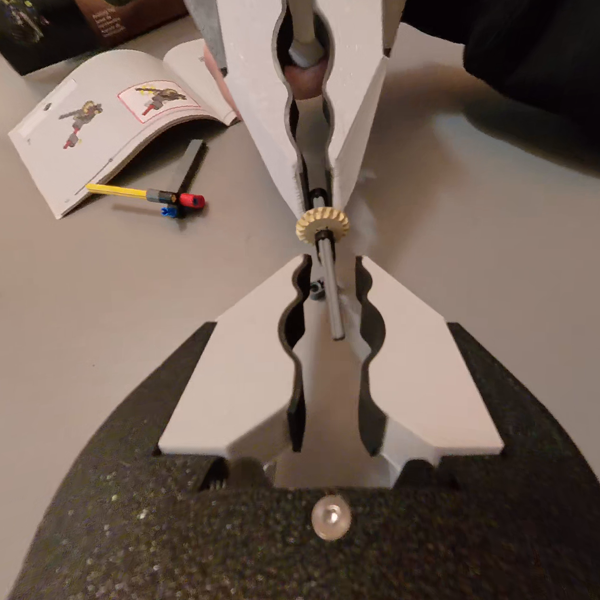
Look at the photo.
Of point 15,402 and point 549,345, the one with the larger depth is point 15,402.
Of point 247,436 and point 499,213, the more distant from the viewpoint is point 499,213.
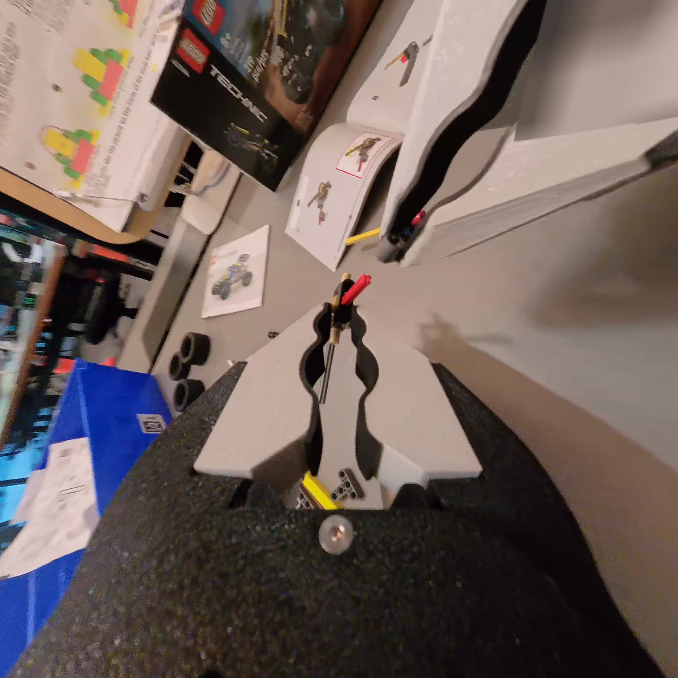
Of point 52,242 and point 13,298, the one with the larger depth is point 13,298.
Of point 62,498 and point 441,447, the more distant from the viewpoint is point 62,498.
